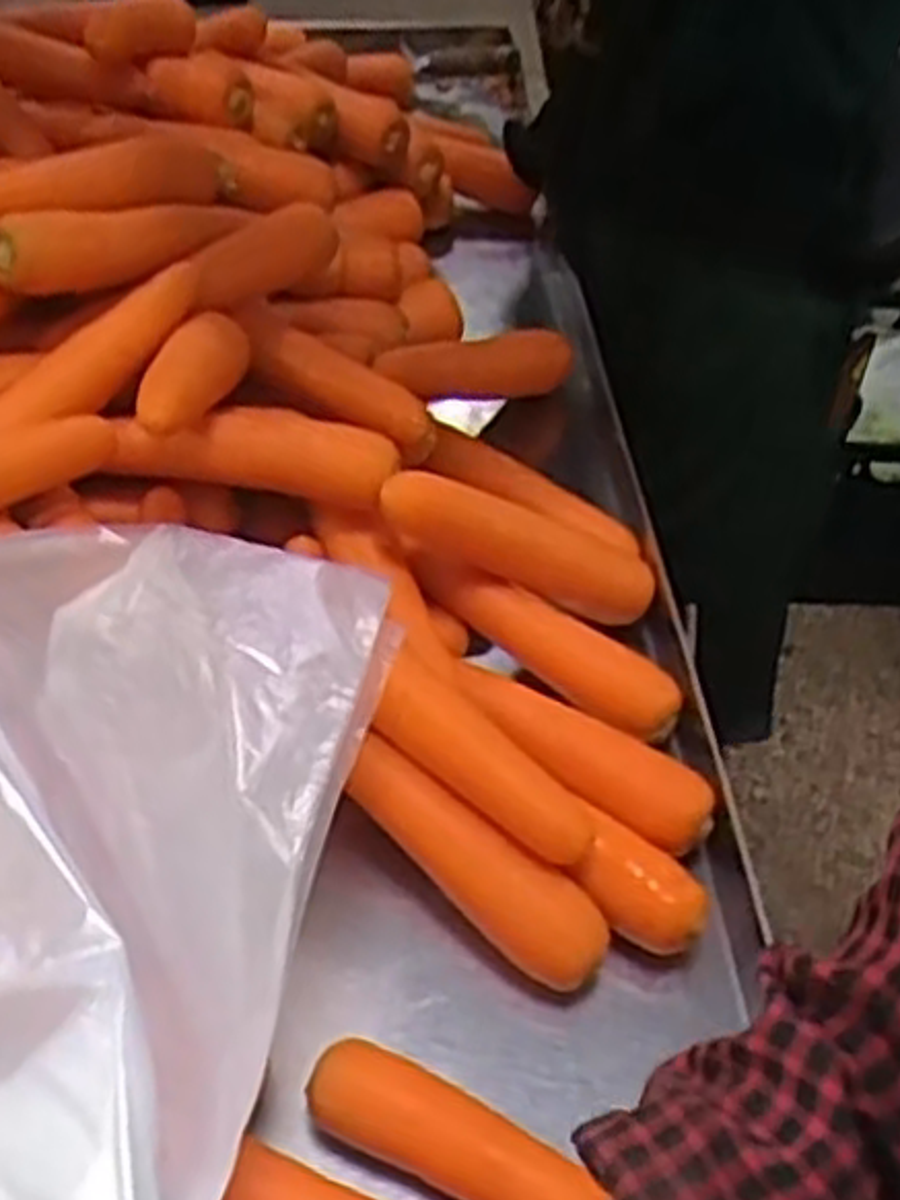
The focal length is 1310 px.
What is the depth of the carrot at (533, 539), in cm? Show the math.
Edge pixels: (379, 492), (652, 602)
True size ≈ 15.8 cm
Size in the image = √((652 - 379)² + (602 - 492)²) = 294 px
Distance = focal length × true size / size in the image = 1310 × 15.8 / 294 = 70.4 cm
